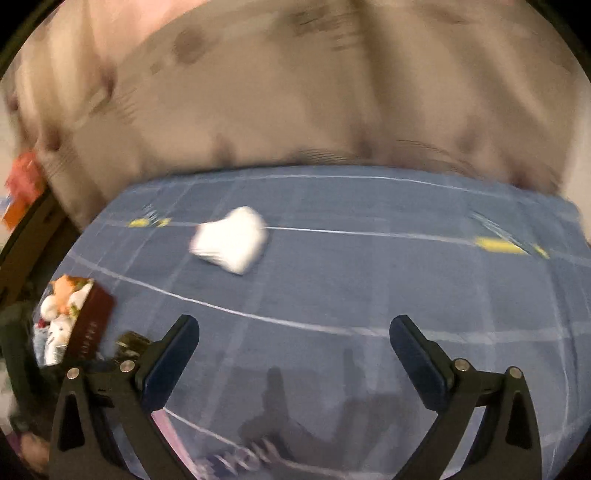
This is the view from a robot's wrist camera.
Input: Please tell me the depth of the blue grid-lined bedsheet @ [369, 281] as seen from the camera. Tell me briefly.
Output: About 217 millimetres from the camera.
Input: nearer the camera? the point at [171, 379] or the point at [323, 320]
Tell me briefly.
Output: Closer: the point at [171, 379]
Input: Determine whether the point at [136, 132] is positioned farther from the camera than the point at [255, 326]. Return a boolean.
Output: True
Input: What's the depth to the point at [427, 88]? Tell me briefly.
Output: Approximately 227 millimetres.
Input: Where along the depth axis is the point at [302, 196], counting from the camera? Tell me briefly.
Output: Roughly 330 millimetres.
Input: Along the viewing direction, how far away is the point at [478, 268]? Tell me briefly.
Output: About 194 millimetres from the camera.
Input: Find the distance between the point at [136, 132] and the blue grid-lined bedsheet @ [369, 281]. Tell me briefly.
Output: Looks like 580 millimetres.
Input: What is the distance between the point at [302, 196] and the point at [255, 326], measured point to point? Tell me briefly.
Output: Roughly 203 millimetres.
